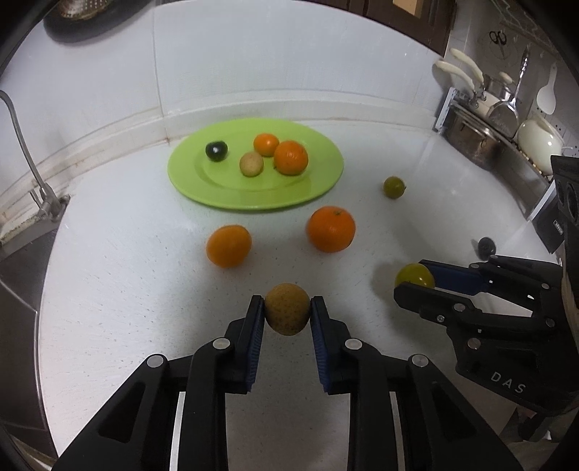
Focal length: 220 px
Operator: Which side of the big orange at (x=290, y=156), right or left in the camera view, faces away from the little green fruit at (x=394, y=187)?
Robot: left
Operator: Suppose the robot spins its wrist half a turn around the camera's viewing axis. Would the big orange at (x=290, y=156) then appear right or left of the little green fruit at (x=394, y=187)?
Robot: right
